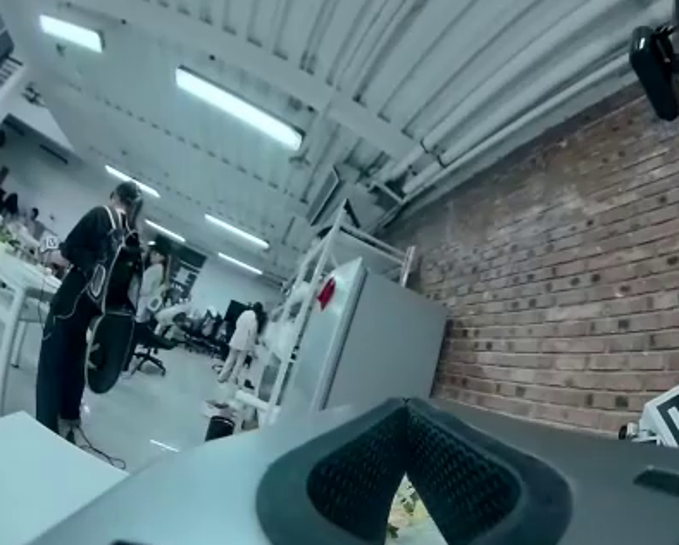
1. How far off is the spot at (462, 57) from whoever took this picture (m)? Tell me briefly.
Close to 1.25 m.
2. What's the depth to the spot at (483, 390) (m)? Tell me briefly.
Around 0.92 m.
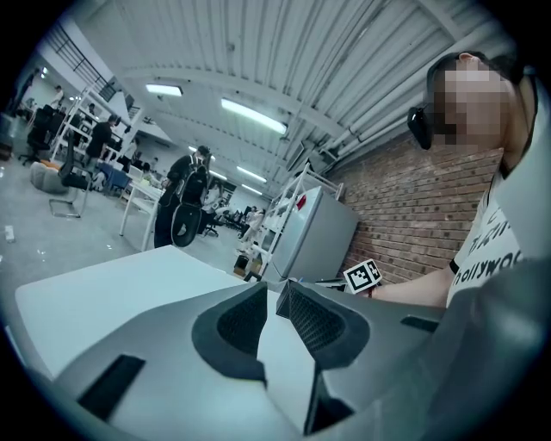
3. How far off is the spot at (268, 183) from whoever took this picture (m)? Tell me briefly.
Close to 4.32 m.
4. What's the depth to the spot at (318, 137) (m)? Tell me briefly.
Around 2.24 m.
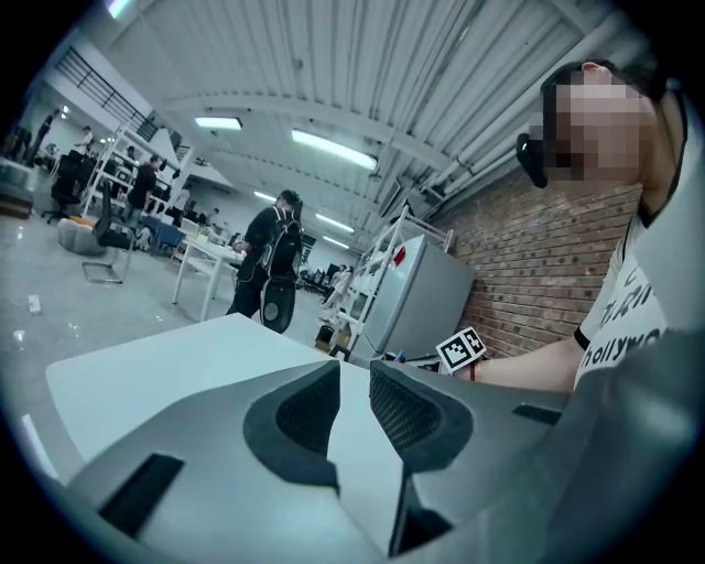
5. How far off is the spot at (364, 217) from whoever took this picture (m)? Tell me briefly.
Close to 4.00 m.
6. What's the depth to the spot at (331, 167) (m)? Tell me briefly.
Around 2.91 m.
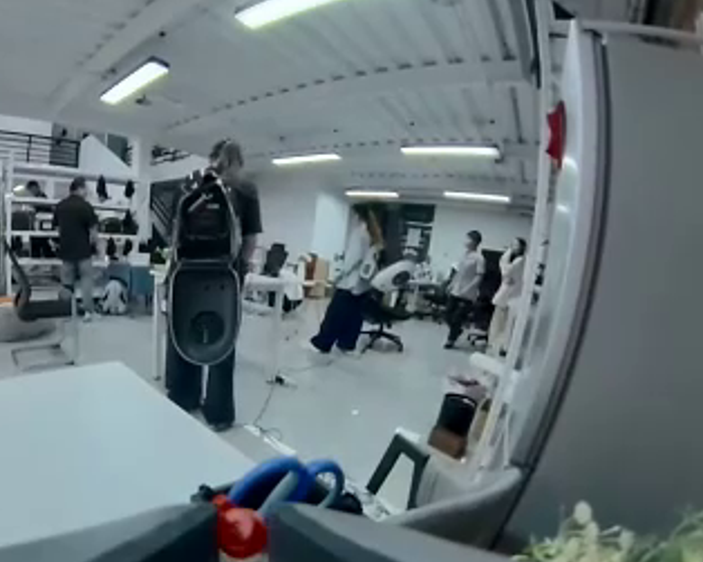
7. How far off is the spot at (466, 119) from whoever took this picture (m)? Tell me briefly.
Close to 4.19 m.
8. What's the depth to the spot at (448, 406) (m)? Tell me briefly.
Around 2.09 m.
